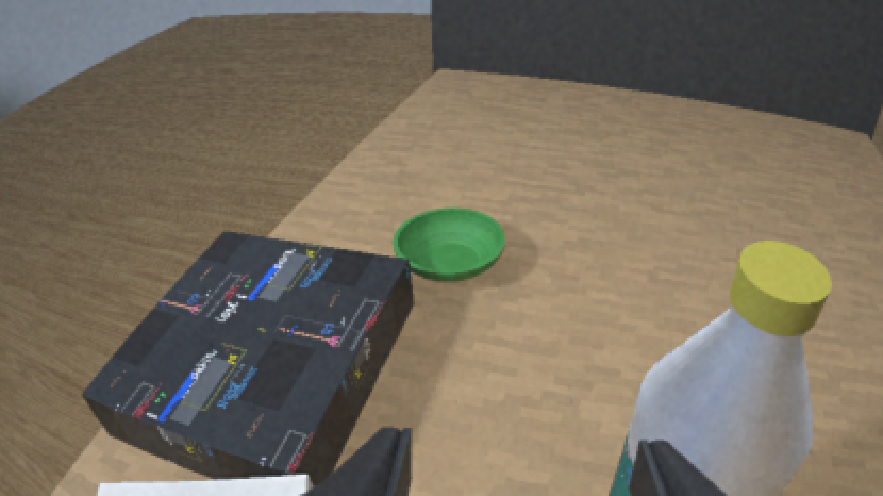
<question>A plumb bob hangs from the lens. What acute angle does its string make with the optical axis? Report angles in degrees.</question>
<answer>~54°</answer>
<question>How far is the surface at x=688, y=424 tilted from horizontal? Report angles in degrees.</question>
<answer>~63°</answer>
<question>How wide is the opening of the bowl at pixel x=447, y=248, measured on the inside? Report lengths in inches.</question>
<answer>~3.5 inches</answer>
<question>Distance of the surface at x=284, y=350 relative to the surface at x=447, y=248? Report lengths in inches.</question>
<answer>~8.1 inches</answer>
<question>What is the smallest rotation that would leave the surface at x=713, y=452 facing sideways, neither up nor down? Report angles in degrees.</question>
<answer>~27°</answer>
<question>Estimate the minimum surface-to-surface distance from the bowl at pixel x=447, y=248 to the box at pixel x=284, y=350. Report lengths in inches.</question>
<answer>~0.5 inches</answer>
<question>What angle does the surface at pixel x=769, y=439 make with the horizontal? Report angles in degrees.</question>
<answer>~64°</answer>
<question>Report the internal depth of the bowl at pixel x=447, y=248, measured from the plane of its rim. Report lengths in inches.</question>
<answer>~1.0 inches</answer>
